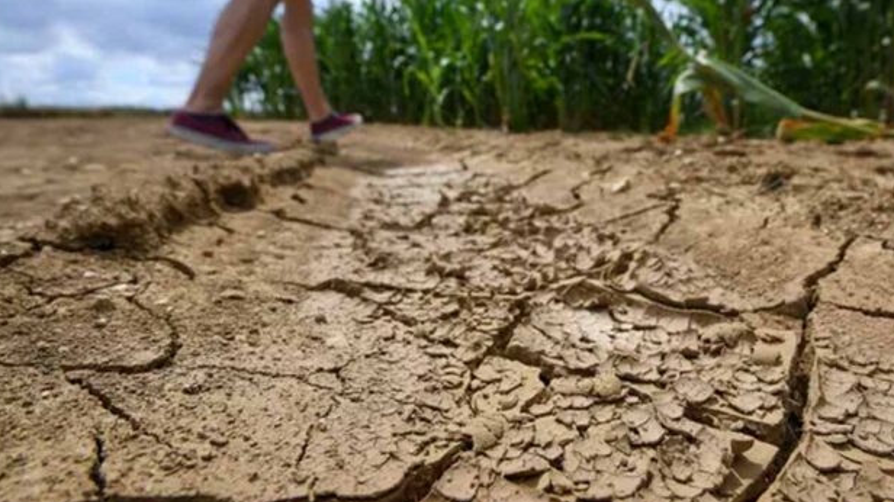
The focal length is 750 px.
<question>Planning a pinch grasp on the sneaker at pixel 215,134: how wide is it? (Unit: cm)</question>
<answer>8.8 cm</answer>
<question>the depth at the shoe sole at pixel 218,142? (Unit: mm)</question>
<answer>1909 mm</answer>
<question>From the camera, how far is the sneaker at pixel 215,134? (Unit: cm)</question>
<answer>189.7 cm</answer>
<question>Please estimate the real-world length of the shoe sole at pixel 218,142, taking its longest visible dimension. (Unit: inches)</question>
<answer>10.4 in</answer>
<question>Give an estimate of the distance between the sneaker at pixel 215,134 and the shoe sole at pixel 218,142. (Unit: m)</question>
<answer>0.023 m</answer>
